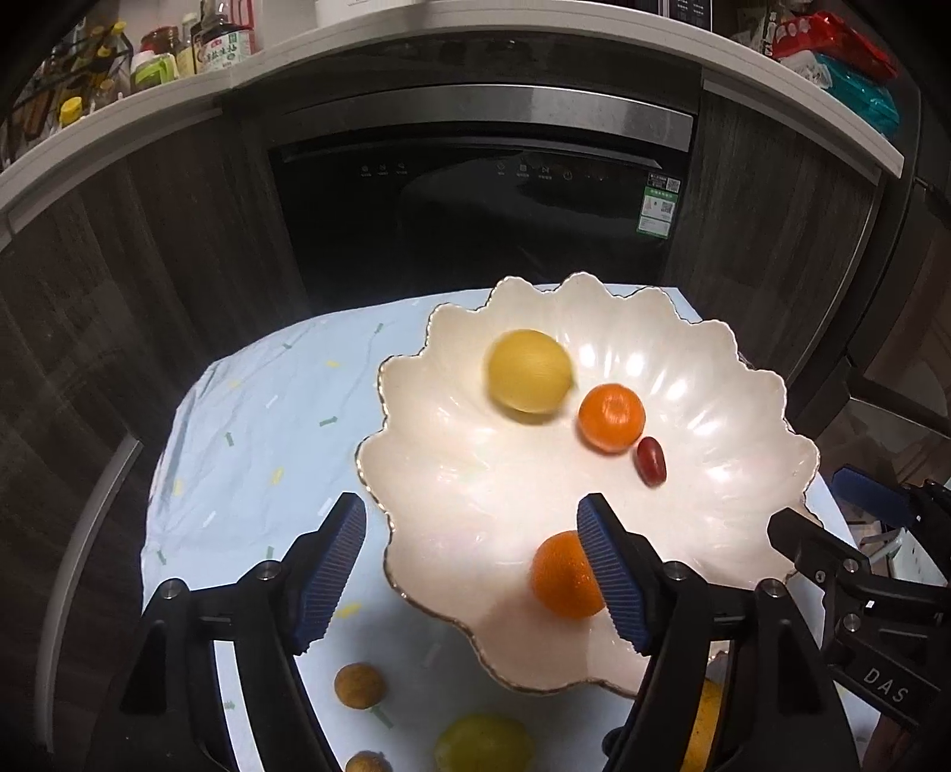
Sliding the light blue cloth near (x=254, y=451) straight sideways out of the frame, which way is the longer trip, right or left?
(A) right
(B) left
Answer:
(A) right
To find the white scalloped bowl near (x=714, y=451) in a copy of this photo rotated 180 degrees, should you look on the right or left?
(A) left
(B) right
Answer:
(A) left
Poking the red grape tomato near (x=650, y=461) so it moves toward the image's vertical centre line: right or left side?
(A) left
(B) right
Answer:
(B) right
